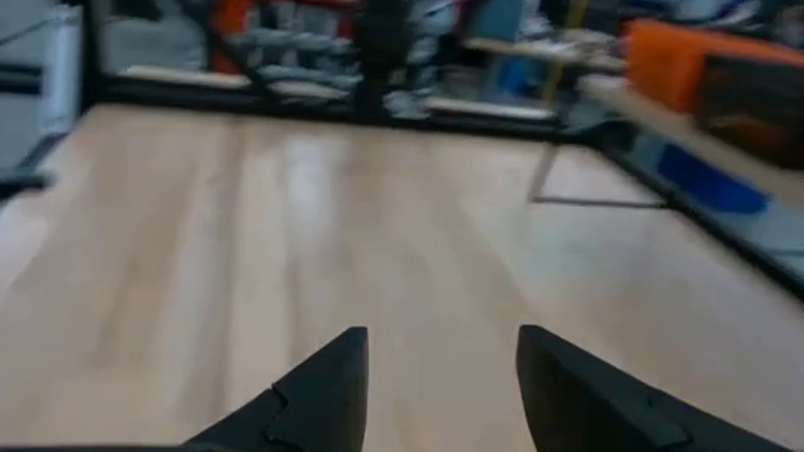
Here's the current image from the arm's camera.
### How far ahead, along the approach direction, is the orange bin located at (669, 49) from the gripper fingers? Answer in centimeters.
Around 36 cm.

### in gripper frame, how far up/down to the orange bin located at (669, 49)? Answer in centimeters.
Up 8 cm.

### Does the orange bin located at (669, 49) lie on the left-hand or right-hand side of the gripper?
Right.

